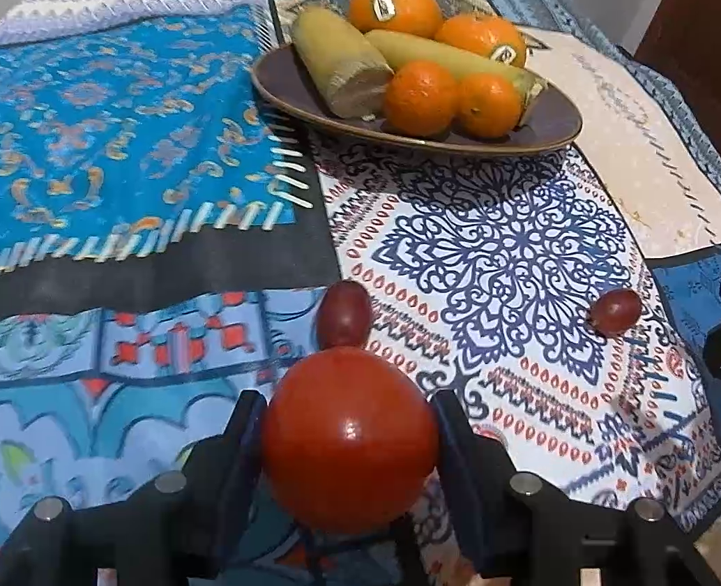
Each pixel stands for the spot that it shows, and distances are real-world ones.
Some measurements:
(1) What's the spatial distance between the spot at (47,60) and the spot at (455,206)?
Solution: 29.9 cm
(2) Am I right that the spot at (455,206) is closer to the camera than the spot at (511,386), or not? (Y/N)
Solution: N
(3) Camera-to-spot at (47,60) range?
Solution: 21.3 cm
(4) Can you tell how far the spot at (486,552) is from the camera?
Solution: 6.4 cm
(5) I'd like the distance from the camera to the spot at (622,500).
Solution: 12.7 cm
